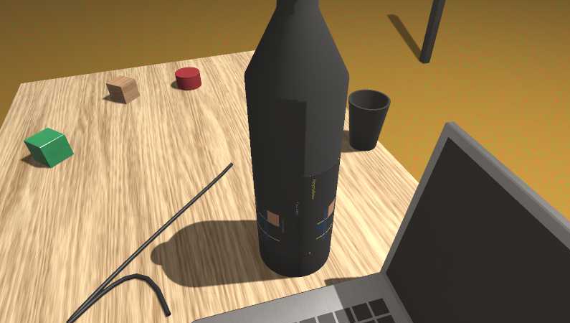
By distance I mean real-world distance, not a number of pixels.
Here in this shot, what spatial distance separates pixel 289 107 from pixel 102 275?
1.028 ft

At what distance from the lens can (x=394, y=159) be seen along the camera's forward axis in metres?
0.576

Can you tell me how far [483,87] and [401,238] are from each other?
210.6 centimetres

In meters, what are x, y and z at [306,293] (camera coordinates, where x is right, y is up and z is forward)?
(0.023, -0.142, 0.383)

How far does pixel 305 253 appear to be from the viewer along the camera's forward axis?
385mm

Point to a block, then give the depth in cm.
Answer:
(49, 147), 55.5 cm

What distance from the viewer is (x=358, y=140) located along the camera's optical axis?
0.582 metres

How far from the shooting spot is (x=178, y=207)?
0.500 metres

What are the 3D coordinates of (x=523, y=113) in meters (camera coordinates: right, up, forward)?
(1.277, 0.259, 1.874)

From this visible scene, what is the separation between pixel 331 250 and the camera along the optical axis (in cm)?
43.9

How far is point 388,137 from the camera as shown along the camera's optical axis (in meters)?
1.712

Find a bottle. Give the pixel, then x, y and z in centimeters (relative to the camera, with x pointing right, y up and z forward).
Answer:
(295, 133), at (0.9, 2.3, 28.3)

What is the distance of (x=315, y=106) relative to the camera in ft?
0.887

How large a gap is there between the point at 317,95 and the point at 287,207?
0.393 feet

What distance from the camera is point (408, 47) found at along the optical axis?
2.581m

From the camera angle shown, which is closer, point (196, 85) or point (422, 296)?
point (422, 296)

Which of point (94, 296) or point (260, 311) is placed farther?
point (94, 296)

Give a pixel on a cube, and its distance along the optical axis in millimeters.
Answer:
(122,89), 702 millimeters

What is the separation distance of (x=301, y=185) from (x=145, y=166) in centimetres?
34.4

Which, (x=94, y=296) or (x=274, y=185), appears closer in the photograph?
(x=274, y=185)
